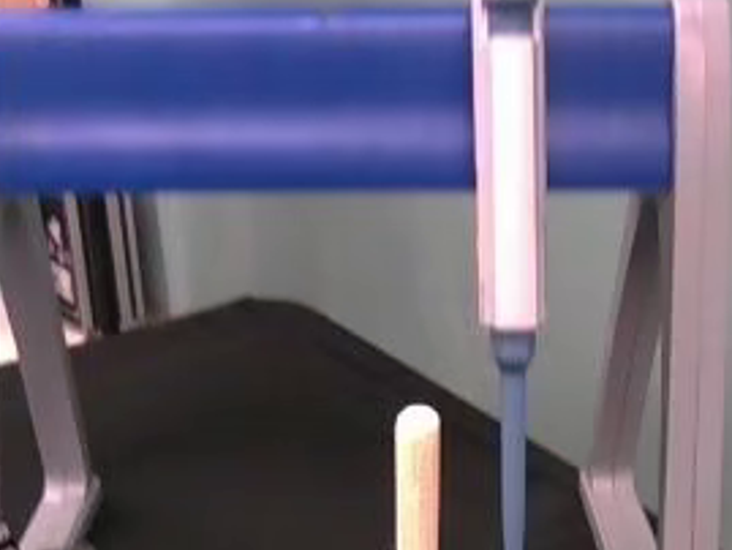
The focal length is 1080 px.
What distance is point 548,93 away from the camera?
15.46 inches

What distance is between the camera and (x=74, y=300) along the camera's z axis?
1675 mm

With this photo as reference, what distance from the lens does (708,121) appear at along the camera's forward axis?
0.390 meters

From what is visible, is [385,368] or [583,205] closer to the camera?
[385,368]

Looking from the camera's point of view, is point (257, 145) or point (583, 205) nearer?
point (257, 145)

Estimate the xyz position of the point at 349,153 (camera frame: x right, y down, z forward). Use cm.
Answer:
(-0.6, -4.5, 39.6)

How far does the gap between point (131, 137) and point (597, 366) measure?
0.640 metres

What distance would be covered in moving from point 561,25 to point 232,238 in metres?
1.129

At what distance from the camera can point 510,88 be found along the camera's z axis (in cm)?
36.5

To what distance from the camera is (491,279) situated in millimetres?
380

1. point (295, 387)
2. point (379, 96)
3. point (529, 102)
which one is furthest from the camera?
point (295, 387)

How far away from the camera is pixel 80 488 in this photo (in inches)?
21.53

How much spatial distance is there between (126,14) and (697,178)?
0.219m

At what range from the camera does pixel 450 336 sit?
1135 millimetres

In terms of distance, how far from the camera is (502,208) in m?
0.373

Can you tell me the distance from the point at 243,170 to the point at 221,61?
4.1 cm

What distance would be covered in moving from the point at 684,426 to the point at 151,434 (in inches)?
13.39

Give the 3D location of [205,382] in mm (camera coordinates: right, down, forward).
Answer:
(-105, 70, 698)

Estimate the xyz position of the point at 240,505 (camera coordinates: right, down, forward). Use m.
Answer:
(-0.067, 0.122, 0.572)

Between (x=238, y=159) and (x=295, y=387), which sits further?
(x=295, y=387)

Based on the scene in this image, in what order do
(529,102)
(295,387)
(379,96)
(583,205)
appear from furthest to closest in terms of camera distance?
1. (583,205)
2. (295,387)
3. (379,96)
4. (529,102)

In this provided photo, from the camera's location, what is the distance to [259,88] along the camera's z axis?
0.393 meters

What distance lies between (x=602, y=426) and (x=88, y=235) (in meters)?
1.174
